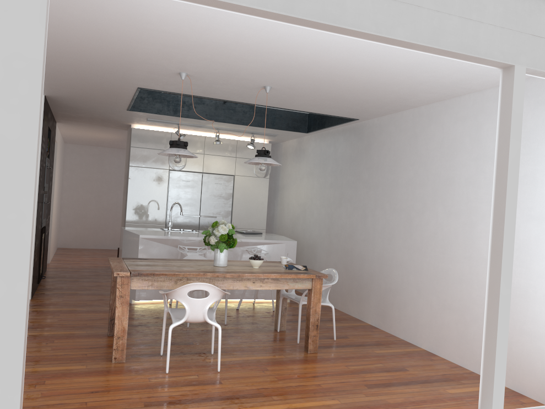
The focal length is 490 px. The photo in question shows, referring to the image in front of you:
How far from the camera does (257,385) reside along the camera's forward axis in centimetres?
363

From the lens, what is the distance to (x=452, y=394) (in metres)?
3.71

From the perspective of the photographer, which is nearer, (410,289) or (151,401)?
(151,401)

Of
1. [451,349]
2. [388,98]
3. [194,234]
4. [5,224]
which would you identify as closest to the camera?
[5,224]

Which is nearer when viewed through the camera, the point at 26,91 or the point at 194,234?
the point at 26,91

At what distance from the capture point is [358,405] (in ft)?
11.1

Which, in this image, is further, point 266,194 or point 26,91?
point 266,194

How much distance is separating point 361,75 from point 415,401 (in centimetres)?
263

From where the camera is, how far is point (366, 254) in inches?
238

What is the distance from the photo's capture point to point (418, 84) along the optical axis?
4.35 meters

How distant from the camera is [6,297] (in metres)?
1.94

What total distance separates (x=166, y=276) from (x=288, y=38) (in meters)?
2.09

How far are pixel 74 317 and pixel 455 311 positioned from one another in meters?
3.91

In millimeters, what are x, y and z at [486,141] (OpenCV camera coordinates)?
(1895, -553, 4320)

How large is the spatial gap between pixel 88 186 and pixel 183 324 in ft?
25.3

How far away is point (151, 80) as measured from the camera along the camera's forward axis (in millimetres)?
4860

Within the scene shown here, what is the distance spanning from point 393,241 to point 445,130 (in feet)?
4.55

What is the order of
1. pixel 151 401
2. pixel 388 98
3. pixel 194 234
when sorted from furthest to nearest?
pixel 194 234 > pixel 388 98 > pixel 151 401

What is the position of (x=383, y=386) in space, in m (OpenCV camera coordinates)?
(0.86, 1.41, 3.79)

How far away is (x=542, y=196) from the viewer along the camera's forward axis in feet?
12.3

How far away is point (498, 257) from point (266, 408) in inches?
69.1

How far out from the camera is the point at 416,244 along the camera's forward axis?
202 inches

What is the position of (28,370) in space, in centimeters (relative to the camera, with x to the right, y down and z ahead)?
(-181, 123, 363)
